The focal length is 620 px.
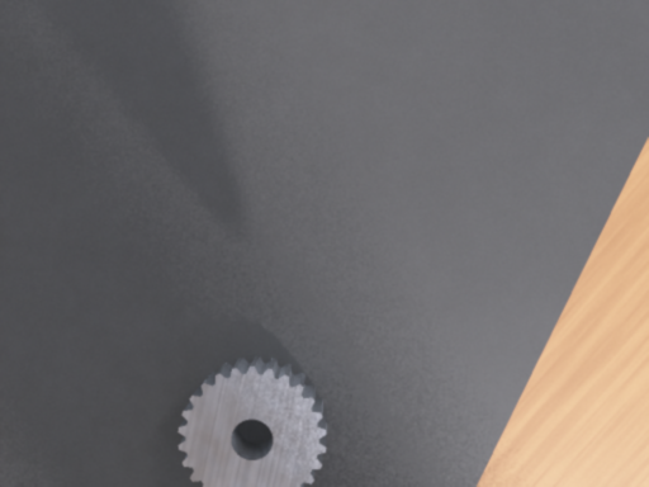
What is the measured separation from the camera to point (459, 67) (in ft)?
0.475

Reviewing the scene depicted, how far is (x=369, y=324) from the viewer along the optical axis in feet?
0.490

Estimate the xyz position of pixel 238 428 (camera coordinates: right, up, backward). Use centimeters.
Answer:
(-2.1, -4.5, -15.2)

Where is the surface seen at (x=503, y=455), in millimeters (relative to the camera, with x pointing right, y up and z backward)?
(44, -52, -152)

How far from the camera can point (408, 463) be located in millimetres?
151

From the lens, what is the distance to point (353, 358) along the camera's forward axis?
0.150 meters

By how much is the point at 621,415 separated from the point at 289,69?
0.116 meters

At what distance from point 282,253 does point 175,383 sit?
42 mm

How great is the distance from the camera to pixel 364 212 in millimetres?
148

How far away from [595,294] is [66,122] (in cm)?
13.3

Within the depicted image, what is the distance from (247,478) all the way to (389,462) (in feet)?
0.115

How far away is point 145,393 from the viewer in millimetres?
151

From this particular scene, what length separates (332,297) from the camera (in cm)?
14.9

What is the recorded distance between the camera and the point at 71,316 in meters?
0.150
